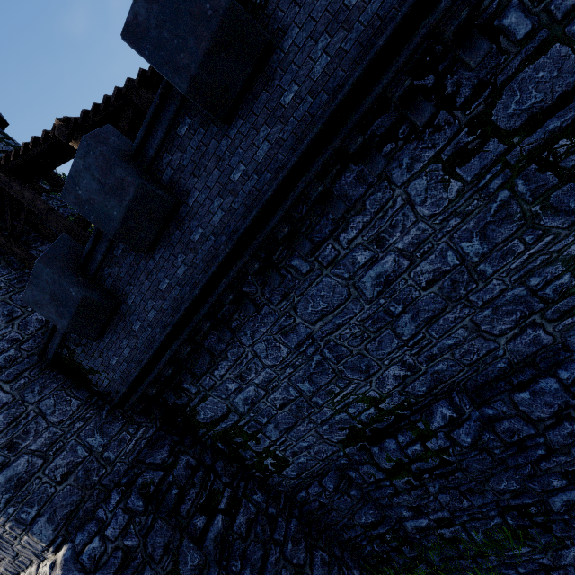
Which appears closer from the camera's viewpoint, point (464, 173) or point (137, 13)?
point (137, 13)

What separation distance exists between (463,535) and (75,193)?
39.3 ft

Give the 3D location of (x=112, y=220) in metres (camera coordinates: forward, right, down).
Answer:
(5.45, -3.31, -1.27)

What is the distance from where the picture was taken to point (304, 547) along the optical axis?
331 inches

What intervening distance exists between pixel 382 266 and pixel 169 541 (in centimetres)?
780

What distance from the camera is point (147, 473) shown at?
7695mm

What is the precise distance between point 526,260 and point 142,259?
25.4 ft

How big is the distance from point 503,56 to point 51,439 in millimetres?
12081

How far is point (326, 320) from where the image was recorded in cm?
667

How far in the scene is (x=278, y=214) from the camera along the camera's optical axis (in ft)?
18.0

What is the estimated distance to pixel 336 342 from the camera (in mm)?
6867

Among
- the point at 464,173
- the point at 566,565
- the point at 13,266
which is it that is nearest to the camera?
the point at 464,173

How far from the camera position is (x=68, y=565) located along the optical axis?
5781 millimetres

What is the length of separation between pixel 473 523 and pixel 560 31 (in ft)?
33.3

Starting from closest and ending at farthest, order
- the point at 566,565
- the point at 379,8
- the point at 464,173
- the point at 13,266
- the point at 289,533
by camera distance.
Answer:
the point at 379,8 → the point at 464,173 → the point at 566,565 → the point at 289,533 → the point at 13,266

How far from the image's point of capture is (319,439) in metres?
8.23

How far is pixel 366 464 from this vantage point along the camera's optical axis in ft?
26.3

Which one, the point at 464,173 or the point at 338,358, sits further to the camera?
the point at 338,358

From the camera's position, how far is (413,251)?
5730mm

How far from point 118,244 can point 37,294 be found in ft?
7.46

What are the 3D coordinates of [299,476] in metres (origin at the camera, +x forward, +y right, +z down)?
(9.00, 0.38, 5.92)

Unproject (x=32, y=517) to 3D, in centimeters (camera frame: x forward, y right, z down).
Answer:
(625, -554, 499)
